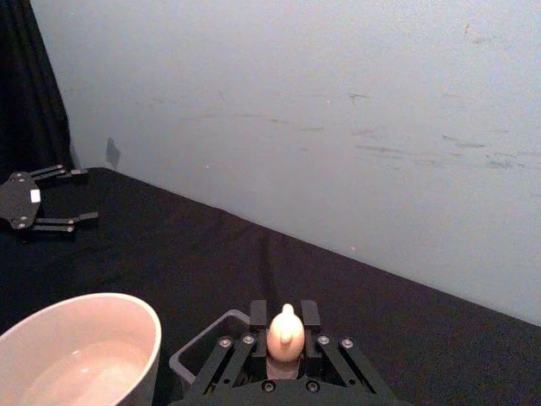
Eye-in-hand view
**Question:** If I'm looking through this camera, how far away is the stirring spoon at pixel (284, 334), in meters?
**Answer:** approximately 0.135 m

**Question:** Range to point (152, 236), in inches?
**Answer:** approximately 21.0 in

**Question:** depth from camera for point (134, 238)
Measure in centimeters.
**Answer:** approximately 53.1 cm

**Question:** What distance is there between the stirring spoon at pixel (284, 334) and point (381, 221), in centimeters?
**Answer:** approximately 33.1 cm

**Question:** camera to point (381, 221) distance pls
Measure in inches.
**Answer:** approximately 17.1 in

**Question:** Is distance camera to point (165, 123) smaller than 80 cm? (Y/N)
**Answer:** Y

